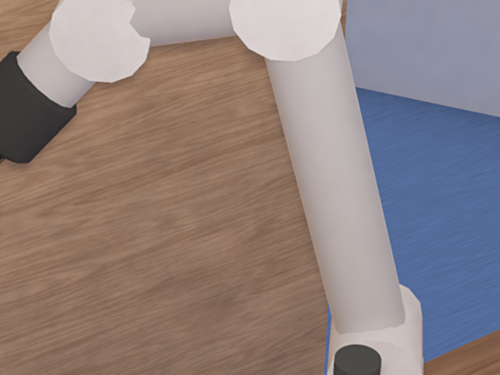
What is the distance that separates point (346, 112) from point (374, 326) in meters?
0.179

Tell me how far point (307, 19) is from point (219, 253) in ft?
2.061

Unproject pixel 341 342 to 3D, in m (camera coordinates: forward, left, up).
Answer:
(1.036, -0.068, -0.116)

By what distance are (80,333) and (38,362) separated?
5.1 centimetres

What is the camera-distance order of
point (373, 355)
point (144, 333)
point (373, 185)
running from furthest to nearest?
point (144, 333) → point (373, 185) → point (373, 355)

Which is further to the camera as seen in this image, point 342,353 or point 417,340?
point 417,340

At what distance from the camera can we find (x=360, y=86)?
3322 mm

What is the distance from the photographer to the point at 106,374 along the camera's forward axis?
4.827 ft

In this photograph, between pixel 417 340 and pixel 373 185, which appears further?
pixel 417 340

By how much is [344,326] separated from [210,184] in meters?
0.421

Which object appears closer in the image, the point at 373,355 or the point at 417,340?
the point at 373,355

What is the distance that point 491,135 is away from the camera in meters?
3.146

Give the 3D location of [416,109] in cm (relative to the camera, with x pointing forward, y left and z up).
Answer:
(323.9, -39.0, 18.2)

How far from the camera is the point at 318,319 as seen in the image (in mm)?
1628

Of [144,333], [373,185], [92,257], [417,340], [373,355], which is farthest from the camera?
[144,333]

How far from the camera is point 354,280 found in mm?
1004

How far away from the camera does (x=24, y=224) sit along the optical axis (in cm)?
131.4

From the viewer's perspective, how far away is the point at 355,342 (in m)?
1.023

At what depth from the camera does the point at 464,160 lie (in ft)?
10.013

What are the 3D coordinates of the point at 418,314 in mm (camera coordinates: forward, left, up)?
(1075, -131, -99)

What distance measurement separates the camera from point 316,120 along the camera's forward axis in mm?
936

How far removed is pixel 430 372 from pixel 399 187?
1.748m

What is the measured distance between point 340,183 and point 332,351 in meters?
0.150
